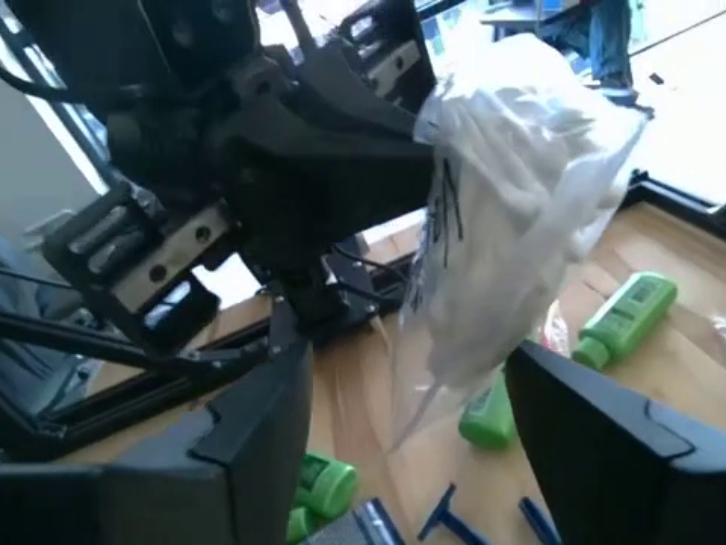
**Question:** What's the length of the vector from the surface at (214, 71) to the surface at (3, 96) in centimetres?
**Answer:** ~349.0 centimeters

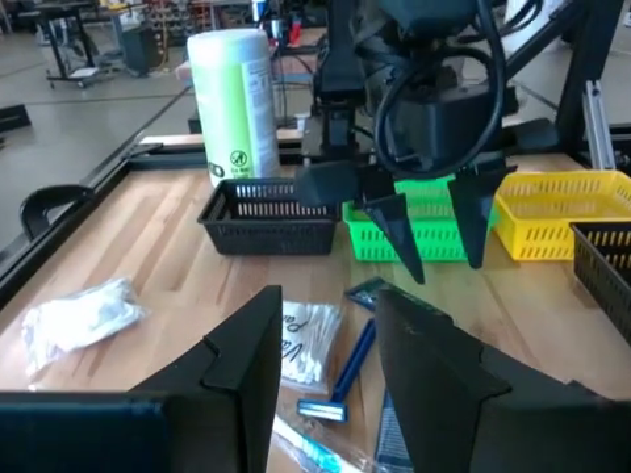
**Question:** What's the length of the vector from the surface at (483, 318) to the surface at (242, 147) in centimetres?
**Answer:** ~39.0 centimeters

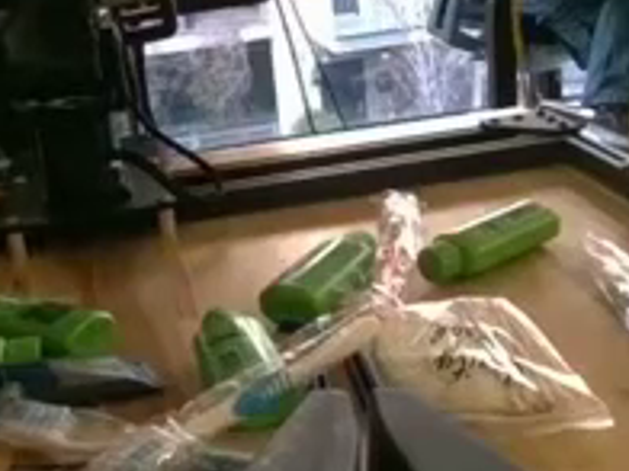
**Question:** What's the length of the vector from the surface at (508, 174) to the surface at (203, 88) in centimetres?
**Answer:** ~282.4 centimeters

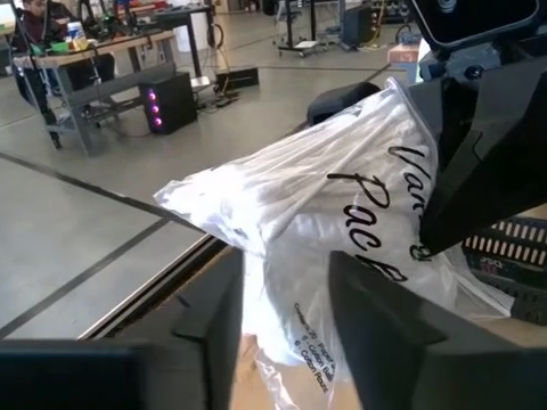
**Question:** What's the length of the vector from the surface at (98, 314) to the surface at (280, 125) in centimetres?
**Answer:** ~248.4 centimeters

